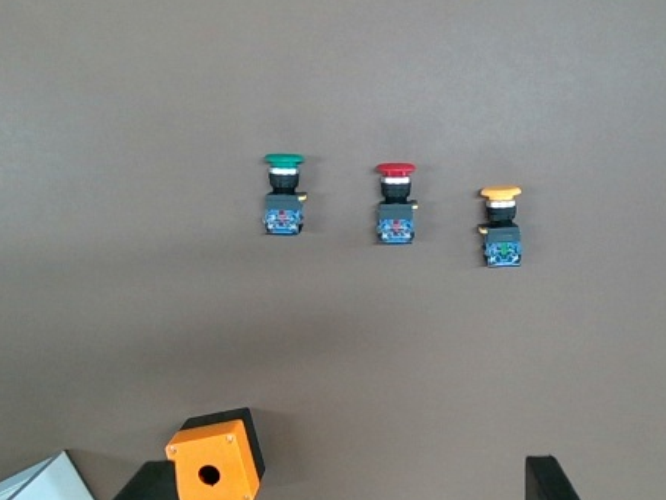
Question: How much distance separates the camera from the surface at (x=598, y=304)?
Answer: 59.0 centimetres

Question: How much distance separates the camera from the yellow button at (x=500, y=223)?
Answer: 57.4 centimetres

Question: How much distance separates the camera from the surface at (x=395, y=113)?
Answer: 58.2 centimetres

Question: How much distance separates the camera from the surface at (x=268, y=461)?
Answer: 65.6 centimetres

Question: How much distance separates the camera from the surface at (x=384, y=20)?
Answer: 56.8 centimetres

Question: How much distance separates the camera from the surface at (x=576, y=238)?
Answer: 58.2 centimetres

